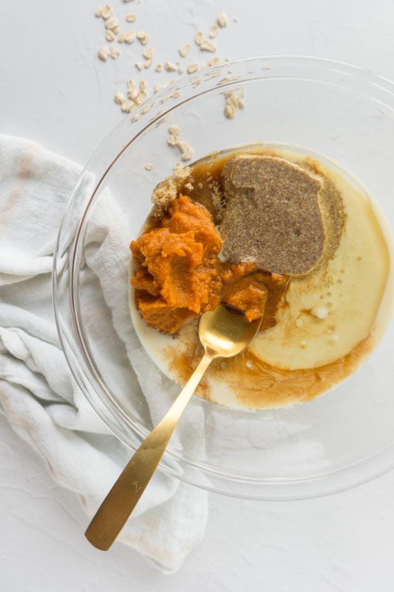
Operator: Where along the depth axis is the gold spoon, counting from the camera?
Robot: 40.0 cm
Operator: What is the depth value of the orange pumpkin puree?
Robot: 41.7 cm
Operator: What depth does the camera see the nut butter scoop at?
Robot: 44.1 cm
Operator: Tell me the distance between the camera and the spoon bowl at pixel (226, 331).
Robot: 44.5 cm
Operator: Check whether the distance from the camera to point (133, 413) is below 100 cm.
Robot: Yes
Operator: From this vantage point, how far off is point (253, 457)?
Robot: 46.0 cm
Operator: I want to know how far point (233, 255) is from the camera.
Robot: 44.3 cm
